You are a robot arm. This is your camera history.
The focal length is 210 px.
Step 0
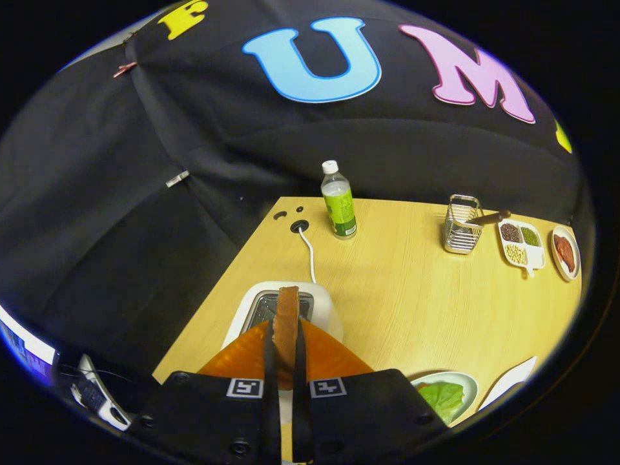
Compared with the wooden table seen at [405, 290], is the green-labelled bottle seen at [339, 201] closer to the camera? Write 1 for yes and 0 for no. 0
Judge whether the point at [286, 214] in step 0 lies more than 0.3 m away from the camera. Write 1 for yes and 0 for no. 1
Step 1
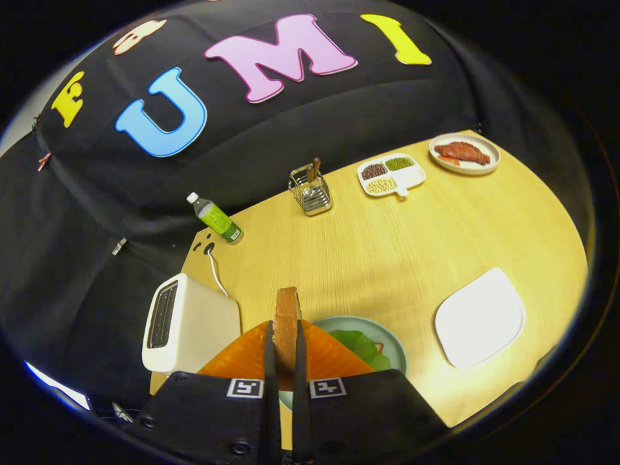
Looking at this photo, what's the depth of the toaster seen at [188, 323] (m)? It's 0.246 m away.
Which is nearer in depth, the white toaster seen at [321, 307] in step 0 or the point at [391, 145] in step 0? It's the white toaster seen at [321, 307] in step 0.
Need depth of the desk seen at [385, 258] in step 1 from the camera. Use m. Its depth is about 0.357 m.
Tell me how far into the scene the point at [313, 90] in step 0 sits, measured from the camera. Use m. Its depth is about 0.420 m.
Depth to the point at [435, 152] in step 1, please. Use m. Roughly 0.448 m.
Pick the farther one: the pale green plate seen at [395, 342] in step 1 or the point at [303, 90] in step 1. The point at [303, 90] in step 1, it's more distant.
